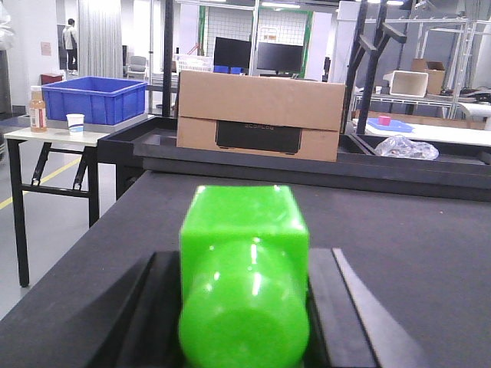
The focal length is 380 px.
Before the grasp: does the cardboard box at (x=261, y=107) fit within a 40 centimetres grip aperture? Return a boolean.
true
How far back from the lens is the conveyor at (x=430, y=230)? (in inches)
Maybe 33.3 inches.
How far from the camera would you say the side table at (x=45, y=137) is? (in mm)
1448 millimetres from the camera.
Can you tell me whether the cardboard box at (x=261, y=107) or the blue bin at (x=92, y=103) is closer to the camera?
The cardboard box is nearer.
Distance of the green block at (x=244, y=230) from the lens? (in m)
Around 0.090 metres.
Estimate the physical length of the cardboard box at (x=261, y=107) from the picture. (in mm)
Somewhere around 443 millimetres.
